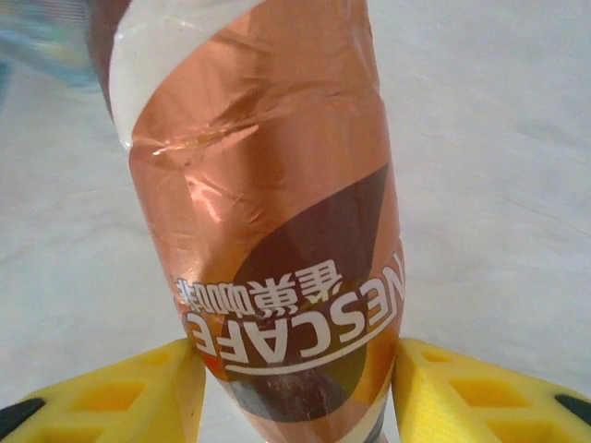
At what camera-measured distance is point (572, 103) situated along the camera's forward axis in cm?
22.8

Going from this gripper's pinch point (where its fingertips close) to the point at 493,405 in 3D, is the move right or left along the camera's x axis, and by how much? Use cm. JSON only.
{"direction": "right", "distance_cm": 3.8}

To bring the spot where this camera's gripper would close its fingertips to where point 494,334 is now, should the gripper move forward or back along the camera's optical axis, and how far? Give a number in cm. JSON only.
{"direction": "forward", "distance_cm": 13.7}

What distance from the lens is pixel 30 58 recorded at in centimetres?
38.3

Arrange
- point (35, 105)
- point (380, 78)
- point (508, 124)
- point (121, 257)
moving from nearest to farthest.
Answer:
point (508, 124), point (380, 78), point (121, 257), point (35, 105)

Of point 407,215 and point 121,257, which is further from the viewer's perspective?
point 121,257

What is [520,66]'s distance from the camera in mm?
244

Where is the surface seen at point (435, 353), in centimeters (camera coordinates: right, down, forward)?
(3.2, 2.9, 8.1)

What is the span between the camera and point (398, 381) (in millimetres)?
85

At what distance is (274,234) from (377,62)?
0.892 ft

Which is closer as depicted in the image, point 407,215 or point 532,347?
point 532,347

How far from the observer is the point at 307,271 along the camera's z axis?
6.5 cm

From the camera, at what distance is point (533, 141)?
235mm

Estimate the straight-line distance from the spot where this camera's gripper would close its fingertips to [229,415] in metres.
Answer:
0.253

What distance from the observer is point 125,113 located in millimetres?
65

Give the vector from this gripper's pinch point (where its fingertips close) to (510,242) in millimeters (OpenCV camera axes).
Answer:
(140, -22, 140)

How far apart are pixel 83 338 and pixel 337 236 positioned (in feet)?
1.399

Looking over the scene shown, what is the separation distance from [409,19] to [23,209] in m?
0.513

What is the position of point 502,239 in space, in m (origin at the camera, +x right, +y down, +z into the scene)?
(0.138, 0.011, 0.235)

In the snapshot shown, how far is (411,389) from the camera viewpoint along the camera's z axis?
0.076 meters

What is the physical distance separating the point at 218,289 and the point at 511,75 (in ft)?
0.878

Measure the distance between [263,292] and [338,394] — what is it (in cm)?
2.8

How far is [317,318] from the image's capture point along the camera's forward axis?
2.63 inches

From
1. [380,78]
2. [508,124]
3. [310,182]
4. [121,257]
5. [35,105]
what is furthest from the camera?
[35,105]

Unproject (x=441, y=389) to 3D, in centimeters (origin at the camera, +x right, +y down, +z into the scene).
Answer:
(2.7, 3.0, 6.5)

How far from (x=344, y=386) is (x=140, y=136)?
0.062 m

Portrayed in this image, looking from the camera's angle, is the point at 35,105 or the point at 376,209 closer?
the point at 376,209
